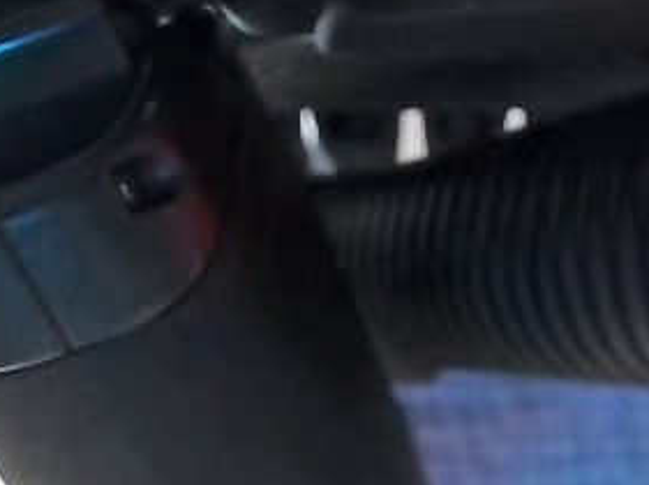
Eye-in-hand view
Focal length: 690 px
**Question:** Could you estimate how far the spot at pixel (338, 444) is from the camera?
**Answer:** I'd say 6.7 centimetres.

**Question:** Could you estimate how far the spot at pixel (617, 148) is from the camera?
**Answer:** I'd say 7.2 centimetres.

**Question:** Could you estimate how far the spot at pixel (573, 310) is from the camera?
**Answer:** I'd say 7.3 centimetres.

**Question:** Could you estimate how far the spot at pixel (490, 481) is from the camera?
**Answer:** I'd say 22.4 centimetres.

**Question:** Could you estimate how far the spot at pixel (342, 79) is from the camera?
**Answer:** I'd say 8.2 centimetres.

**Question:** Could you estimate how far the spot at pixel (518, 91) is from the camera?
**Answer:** I'd say 8.5 centimetres.

